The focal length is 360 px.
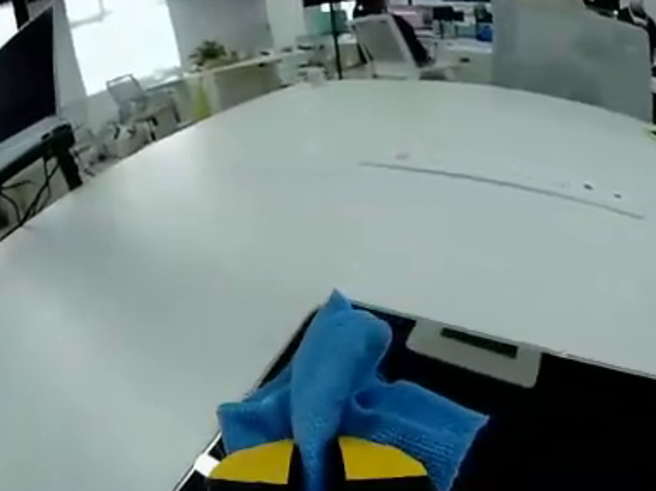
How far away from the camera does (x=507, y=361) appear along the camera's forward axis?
5.67 inches

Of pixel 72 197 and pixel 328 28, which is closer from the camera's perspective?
pixel 72 197

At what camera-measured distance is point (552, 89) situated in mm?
728

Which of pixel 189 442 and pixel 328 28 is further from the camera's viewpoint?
pixel 328 28

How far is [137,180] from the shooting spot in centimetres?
45.0

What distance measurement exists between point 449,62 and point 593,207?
1.890m

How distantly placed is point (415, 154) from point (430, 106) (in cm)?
26.4

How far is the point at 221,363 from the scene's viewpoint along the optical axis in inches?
6.66

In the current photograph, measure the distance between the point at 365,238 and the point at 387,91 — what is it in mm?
596

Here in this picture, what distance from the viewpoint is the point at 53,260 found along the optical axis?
11.51 inches

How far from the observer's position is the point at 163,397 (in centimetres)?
15.2

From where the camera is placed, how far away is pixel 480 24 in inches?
200.96

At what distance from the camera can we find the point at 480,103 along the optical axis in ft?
1.962

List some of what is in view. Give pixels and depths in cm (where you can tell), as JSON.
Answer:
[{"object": "blue cleaning cloth", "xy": [345, 384], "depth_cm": 11.5}, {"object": "white table", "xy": [242, 238], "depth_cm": 26.9}, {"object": "dark rectangular mirror", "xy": [586, 443]}]

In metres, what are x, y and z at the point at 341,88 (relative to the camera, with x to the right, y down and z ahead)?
(0.039, -0.393, 0.839)

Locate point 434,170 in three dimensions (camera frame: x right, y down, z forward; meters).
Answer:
(0.104, -0.075, 0.339)

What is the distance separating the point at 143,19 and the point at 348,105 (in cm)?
507.7
